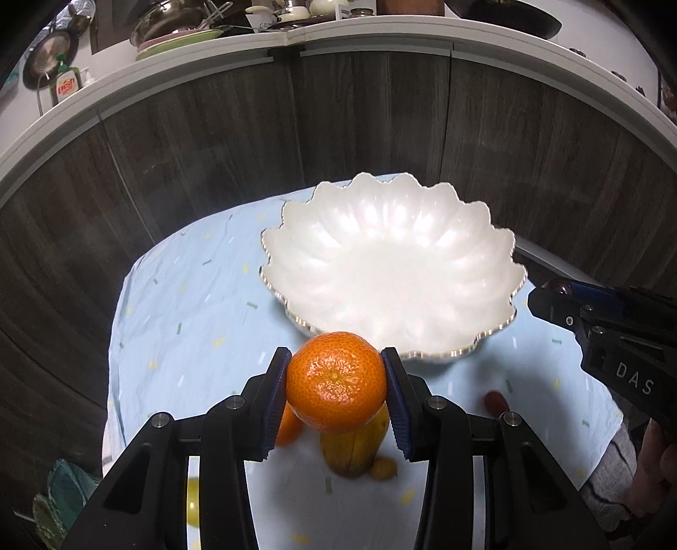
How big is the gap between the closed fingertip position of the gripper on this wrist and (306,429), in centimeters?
11.4

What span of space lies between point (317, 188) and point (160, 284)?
0.873ft

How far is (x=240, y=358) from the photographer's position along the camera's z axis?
0.25 metres

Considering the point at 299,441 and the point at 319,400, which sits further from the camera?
the point at 299,441

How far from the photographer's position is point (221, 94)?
377 millimetres

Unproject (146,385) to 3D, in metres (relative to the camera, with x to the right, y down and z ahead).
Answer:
(-0.212, 0.110, 0.219)

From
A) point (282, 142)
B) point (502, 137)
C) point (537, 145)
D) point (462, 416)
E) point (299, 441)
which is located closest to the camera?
point (462, 416)

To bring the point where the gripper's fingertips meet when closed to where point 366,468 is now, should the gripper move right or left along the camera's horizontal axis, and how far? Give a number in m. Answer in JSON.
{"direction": "right", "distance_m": 0.024}

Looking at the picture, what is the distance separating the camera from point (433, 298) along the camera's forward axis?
276 millimetres

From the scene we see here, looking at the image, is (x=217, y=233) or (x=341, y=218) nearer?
(x=341, y=218)

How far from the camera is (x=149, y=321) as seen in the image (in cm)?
27.5

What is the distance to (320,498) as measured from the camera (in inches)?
6.21

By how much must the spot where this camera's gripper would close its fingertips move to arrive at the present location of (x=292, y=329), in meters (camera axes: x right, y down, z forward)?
(-0.045, 0.009, 0.139)

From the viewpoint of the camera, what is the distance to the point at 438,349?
218 millimetres

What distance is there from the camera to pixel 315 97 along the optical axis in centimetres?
48.7

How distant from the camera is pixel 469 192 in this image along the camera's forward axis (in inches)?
17.18

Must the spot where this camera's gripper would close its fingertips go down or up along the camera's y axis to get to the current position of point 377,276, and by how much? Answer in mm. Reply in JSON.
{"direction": "up", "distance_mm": 48}

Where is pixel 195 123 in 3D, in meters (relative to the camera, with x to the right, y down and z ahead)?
(-0.270, -0.317, 0.374)

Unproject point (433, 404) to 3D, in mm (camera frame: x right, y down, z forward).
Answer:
(30, 35, 70)

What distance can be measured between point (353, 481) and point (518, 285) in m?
0.23

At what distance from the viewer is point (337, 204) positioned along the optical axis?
1.134ft

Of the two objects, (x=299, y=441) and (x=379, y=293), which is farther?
(x=379, y=293)

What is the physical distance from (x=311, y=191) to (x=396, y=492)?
0.47 m

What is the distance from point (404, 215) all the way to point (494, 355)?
22.4 centimetres

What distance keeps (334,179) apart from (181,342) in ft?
1.77

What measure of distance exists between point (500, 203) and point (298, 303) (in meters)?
0.42

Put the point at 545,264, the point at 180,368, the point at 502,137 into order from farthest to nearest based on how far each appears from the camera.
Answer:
the point at 545,264 > the point at 502,137 > the point at 180,368
